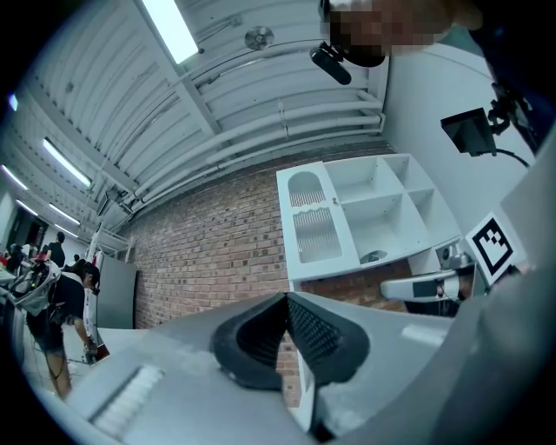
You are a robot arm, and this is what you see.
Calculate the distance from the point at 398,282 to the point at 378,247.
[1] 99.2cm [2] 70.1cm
2
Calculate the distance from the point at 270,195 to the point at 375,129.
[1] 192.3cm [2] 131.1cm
2
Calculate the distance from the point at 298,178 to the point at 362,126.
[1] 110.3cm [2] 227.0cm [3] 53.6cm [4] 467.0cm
1
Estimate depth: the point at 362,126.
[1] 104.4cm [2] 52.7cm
1
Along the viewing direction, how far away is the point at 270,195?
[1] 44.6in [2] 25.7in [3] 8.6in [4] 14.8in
1
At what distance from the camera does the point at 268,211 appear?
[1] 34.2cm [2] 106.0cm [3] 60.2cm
2
